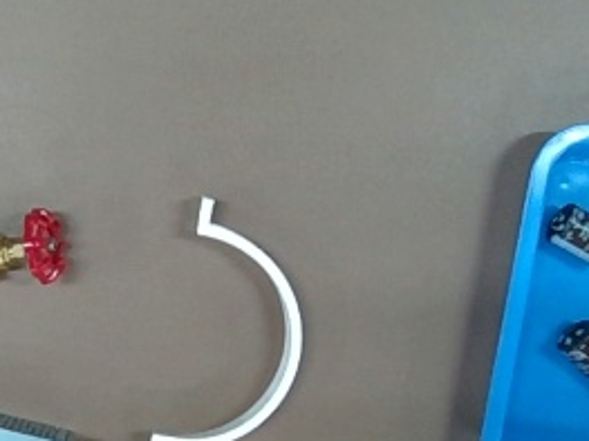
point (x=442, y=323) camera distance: 661 mm
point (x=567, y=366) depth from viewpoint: 676 mm
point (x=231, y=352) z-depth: 635 mm
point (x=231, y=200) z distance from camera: 631 mm
